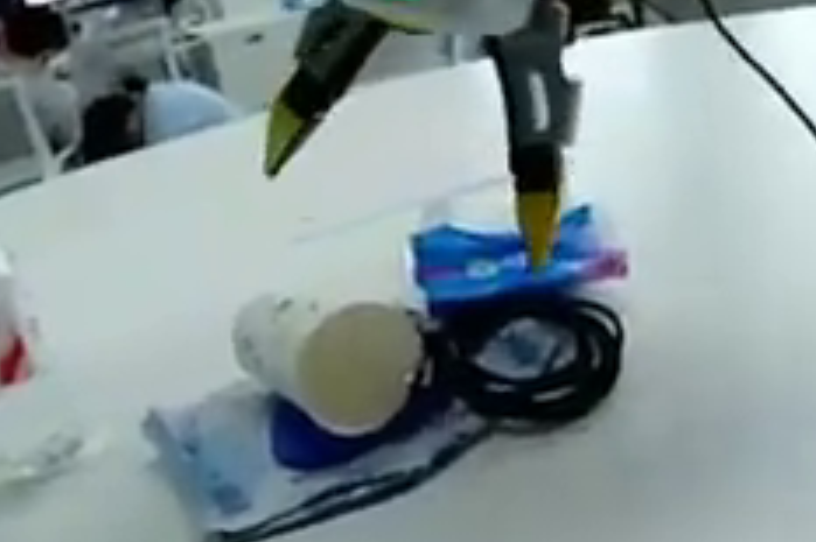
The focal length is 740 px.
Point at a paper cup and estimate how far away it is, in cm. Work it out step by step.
Location: (337, 358)
Opposite edges: (241, 362), (419, 372)
Size in the image = sqrt((419 - 241)^2 + (372 - 362)^2) = 178 px
True size: about 9.4 cm
Distance from the camera = focal length * true size / size in the image = 740 * 9.4 / 178 = 39.1 cm
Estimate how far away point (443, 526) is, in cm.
32.1
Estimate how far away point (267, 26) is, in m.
3.279
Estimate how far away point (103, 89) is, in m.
2.750
